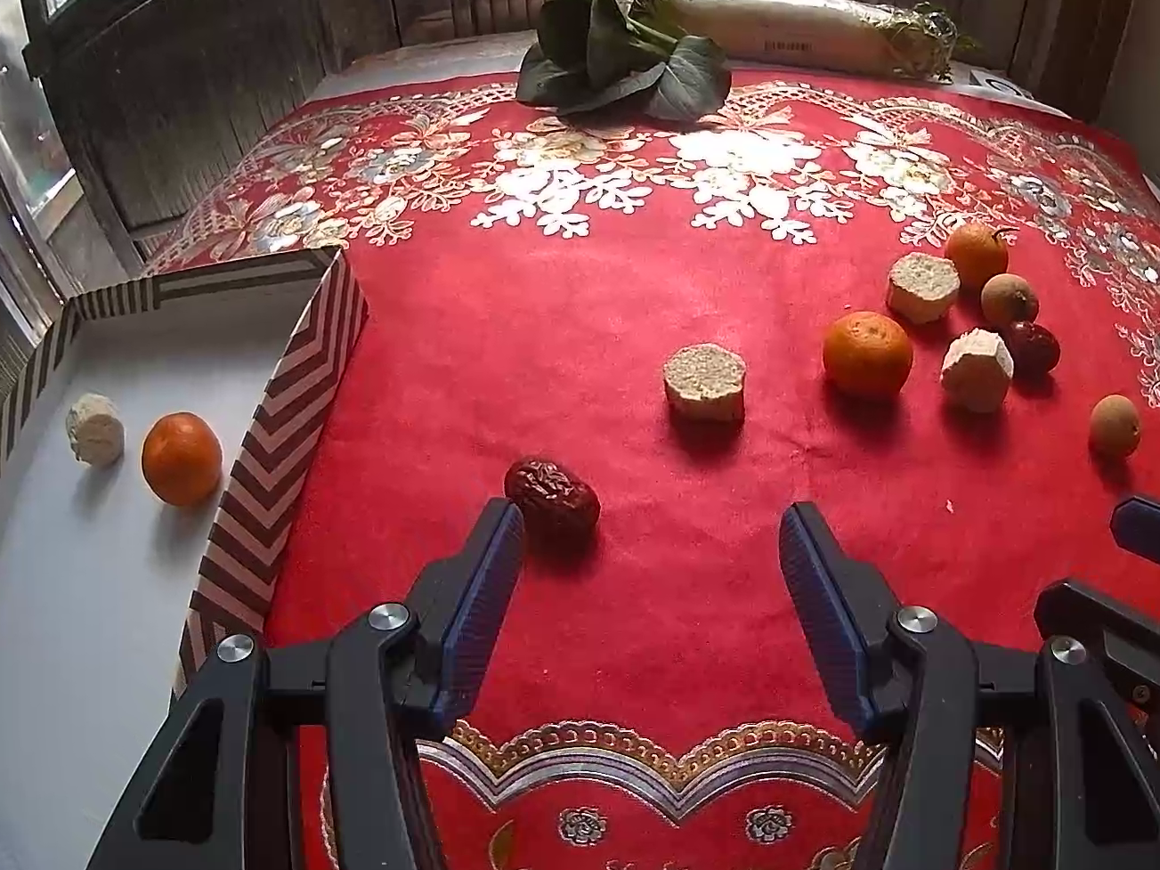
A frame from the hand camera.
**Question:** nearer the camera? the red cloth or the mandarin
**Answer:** mandarin

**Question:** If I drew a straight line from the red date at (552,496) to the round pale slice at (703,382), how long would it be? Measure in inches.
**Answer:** 2.3

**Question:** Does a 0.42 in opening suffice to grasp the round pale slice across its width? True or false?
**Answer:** False.

